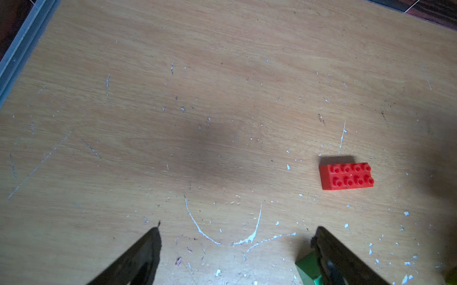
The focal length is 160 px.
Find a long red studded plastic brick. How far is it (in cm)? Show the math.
Position in the image: (340, 176)
Edge pixels: (320, 178), (370, 174)
Size in the image = √((370 - 320)² + (178 - 174)²) = 50 px
Actual size ≈ 6.8 cm
Depth = focal length · actual size / size in the image = 160 · 6.8 / 50 = 21.8 cm
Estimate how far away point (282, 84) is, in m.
0.257
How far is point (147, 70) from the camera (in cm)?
22.8
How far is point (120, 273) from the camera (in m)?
0.064
